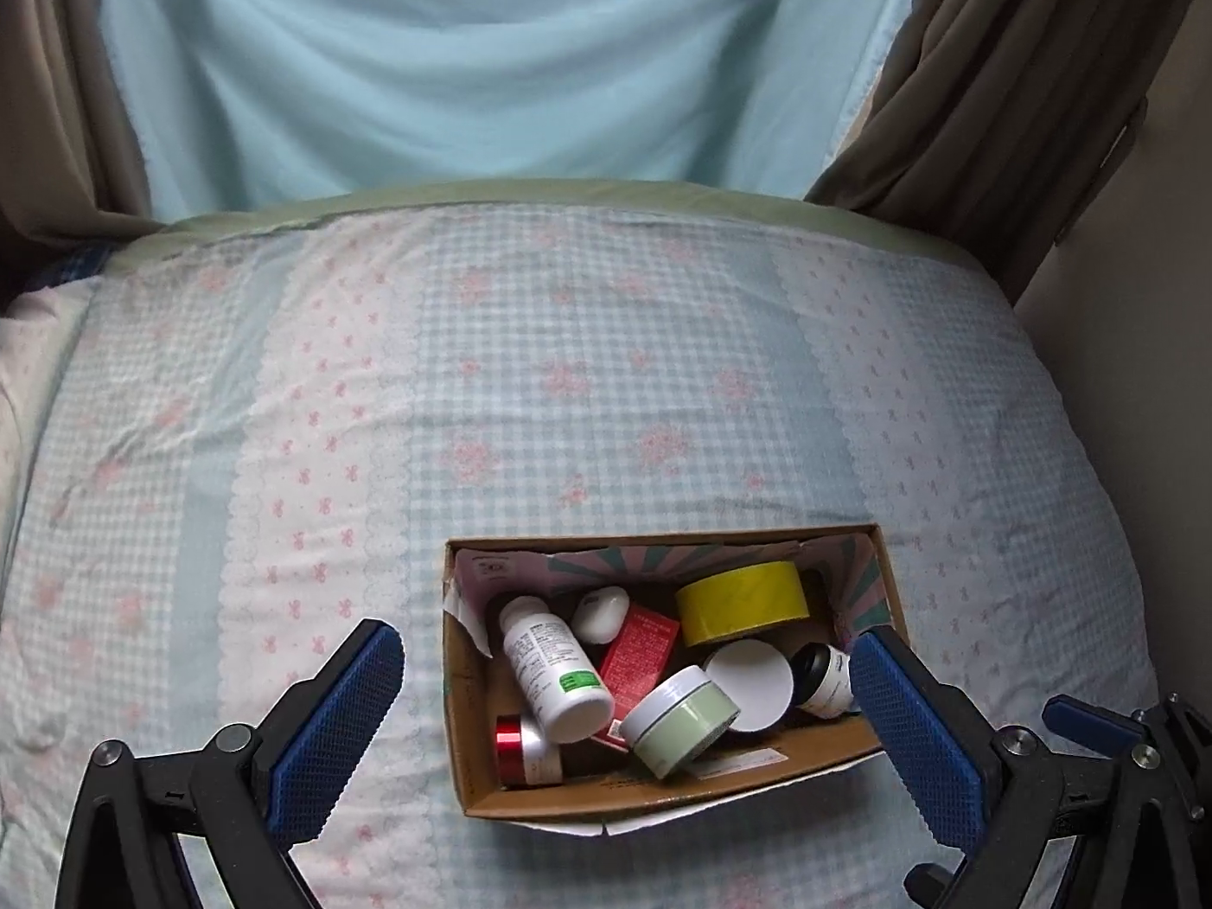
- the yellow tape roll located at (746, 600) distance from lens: 34 centimeters
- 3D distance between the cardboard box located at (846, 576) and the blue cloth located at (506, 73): 83 centimeters
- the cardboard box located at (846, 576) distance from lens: 41 centimeters
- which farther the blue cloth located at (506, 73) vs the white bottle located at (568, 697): the blue cloth
